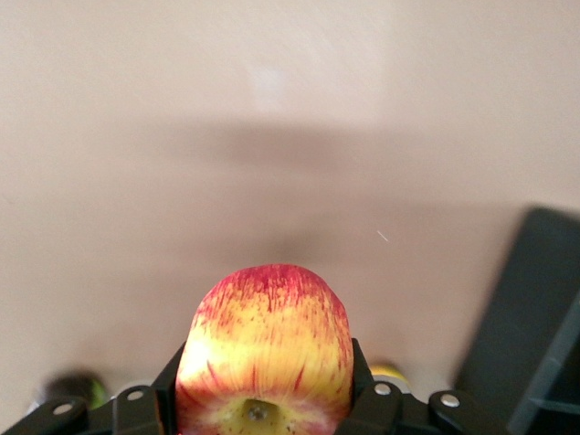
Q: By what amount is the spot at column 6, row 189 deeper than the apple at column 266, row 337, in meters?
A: 0.202m
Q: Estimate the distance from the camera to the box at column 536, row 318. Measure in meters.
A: 0.269m
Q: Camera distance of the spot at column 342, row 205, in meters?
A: 0.311m
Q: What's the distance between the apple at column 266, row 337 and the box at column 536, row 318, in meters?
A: 0.259m
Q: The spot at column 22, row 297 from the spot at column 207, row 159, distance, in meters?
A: 0.239m
